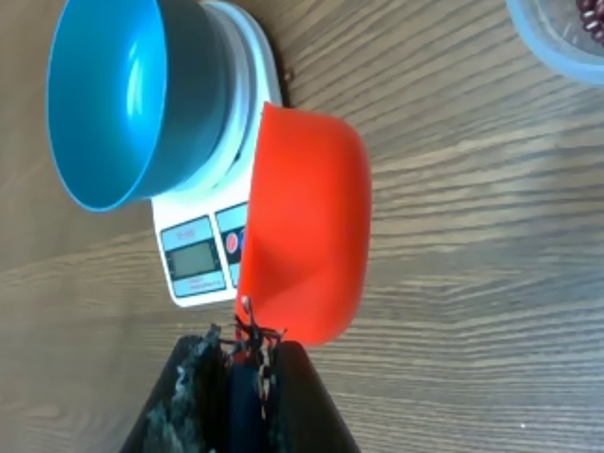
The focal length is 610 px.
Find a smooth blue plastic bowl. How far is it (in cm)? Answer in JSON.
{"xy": [139, 70], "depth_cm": 47.5}
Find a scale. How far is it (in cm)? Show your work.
Location: (201, 214)
Edges: (179, 305), (249, 16)
Apparent size = √((249 - 179)² + (305 - 16)²) = 297 px
Real size ≈ 22.7 cm
Depth = focal length · real size / apparent size = 610 · 22.7 / 297 = 46.6 cm
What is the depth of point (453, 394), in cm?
31.6
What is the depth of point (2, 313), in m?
0.789
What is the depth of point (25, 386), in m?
0.722
